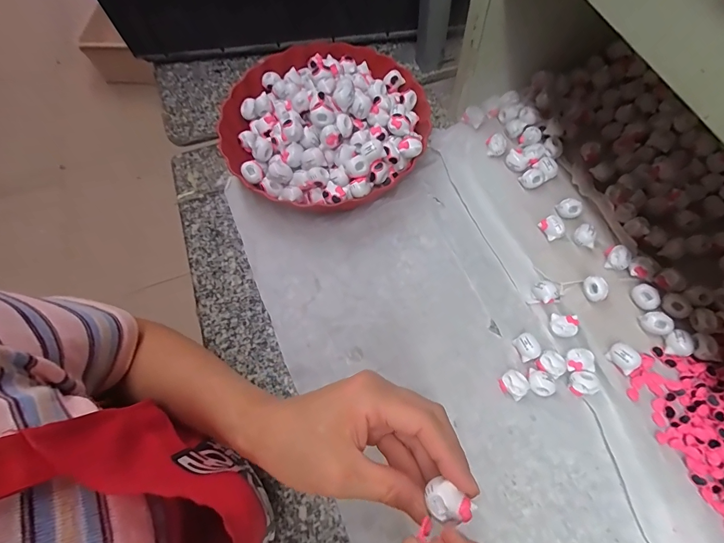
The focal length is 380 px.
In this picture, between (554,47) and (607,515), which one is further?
(554,47)

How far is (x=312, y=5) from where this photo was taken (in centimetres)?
60.7

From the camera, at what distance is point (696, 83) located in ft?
0.65

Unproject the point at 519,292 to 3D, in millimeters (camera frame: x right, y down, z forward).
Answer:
(171, 23, 403)

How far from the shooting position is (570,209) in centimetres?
40.5

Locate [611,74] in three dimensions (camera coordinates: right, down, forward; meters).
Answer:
(0.314, -0.247, 0.460)

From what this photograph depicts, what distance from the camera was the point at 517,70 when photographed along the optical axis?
455 millimetres

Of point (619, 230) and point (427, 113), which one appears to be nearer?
point (619, 230)

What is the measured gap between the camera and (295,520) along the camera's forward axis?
332 millimetres

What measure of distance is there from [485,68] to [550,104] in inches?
3.64

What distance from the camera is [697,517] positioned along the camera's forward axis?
0.30m

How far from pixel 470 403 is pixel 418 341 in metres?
0.08

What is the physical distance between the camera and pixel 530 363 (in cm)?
36.6

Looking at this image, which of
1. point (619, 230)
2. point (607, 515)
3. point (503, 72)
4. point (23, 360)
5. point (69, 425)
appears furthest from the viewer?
point (503, 72)

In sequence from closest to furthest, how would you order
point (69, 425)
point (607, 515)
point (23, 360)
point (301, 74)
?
point (69, 425)
point (23, 360)
point (607, 515)
point (301, 74)

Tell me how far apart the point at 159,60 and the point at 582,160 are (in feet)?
2.01

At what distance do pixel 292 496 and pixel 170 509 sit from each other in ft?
0.49

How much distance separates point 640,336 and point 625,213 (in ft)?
0.44

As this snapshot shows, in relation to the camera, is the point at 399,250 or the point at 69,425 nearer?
the point at 69,425

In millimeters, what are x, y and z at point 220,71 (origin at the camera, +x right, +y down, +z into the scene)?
(-211, -299, 580)

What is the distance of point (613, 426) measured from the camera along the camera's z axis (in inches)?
13.30

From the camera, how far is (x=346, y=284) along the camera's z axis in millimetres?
417

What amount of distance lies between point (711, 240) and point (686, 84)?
0.27 m
